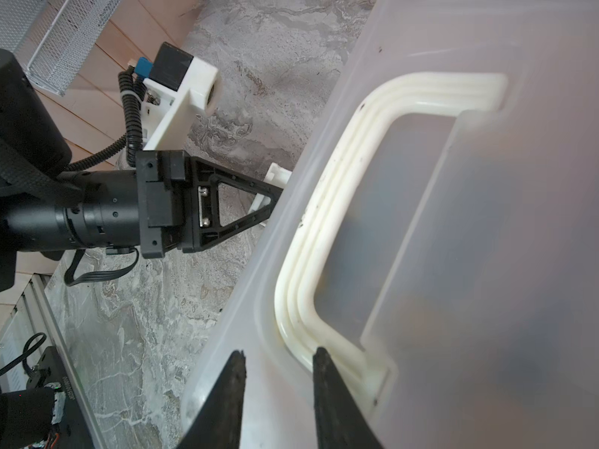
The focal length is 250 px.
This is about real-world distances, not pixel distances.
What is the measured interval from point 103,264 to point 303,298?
441 millimetres

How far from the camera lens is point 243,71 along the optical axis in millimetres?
398

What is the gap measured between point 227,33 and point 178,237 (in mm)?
454

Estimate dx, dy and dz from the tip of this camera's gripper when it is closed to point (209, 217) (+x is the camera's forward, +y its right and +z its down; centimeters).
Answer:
(8.6, -5.8, -5.4)

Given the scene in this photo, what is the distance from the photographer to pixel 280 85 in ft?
1.152

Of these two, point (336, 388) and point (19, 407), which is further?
point (19, 407)

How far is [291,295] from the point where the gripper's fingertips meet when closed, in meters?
0.028

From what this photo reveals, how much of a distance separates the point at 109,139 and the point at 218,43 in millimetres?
324

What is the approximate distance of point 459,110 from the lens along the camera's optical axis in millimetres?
103

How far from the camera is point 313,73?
331 millimetres

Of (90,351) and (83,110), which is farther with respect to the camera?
(83,110)

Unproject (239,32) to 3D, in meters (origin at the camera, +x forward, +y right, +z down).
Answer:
(0.440, -0.110, -0.325)

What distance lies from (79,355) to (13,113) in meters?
0.386

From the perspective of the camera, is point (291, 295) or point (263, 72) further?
point (263, 72)

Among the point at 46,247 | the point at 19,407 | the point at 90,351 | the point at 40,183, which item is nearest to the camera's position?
the point at 40,183

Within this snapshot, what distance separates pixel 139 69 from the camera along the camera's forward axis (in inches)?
6.69

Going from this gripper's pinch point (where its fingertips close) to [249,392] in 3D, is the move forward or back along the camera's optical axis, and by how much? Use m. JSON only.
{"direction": "forward", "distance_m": 0.027}

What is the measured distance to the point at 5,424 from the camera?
0.870 ft

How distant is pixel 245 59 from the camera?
406 millimetres

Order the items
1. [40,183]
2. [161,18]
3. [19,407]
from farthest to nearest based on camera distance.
[161,18]
[19,407]
[40,183]

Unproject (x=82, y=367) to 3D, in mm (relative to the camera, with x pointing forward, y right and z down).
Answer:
(344, -319, 197)

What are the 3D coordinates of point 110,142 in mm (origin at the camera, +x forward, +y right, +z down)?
(540, -439, -178)

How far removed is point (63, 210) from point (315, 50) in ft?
1.103

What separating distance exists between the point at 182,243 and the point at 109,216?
51 millimetres

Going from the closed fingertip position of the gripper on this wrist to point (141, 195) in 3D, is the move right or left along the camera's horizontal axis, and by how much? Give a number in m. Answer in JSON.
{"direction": "left", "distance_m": 0.087}

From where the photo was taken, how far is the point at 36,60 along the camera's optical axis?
1.082 ft

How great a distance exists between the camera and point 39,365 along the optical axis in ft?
1.223
